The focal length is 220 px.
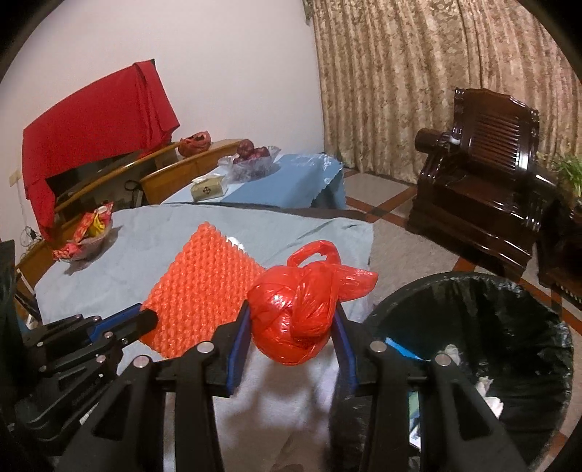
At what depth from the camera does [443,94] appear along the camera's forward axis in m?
1.152

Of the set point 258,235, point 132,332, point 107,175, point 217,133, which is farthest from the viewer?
point 217,133

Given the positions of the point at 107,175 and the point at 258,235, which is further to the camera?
the point at 107,175

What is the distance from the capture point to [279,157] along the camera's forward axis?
1.080 meters

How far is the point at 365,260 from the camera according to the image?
35.4 centimetres

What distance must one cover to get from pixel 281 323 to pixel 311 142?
2588mm

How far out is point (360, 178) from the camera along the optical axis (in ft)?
6.846

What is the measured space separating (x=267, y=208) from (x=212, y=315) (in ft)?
1.461

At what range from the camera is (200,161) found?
1344 millimetres

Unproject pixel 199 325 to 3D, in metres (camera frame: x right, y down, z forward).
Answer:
(-0.080, 0.068, 0.176)

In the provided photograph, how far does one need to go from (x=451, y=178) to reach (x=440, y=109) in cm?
82.7

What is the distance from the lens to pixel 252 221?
533mm

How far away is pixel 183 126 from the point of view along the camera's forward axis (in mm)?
1458

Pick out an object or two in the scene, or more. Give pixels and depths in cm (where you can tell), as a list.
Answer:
- red knotted bag [297,312]: 10.6 cm
- black-lined bin [509,316]

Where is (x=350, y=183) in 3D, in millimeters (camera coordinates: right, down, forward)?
(551, -611, 1996)

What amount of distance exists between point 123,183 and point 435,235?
2212mm

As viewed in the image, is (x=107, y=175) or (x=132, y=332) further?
(x=107, y=175)

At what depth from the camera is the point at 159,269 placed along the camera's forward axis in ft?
1.414
